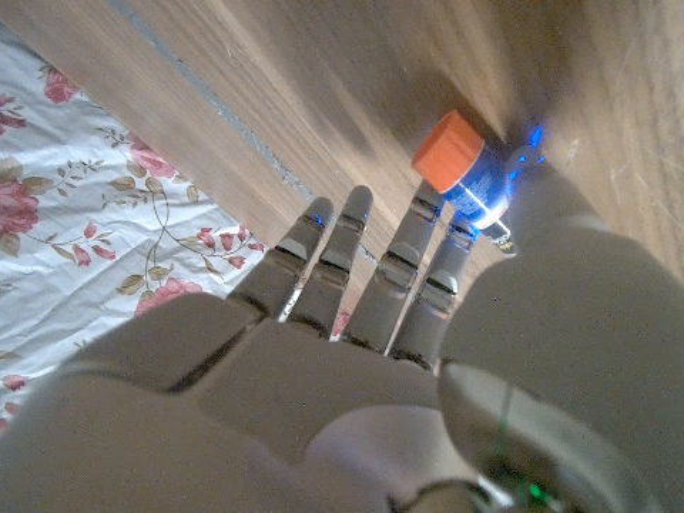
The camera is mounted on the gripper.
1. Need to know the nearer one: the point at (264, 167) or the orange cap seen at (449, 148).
The orange cap seen at (449, 148).
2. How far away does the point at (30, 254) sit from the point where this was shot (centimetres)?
40.0 cm.
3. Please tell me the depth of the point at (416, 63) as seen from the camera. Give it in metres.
0.123 m.
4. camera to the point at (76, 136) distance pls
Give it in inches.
16.4 in.
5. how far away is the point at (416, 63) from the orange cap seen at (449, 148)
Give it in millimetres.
36 mm.
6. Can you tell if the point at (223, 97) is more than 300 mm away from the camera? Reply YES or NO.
NO.
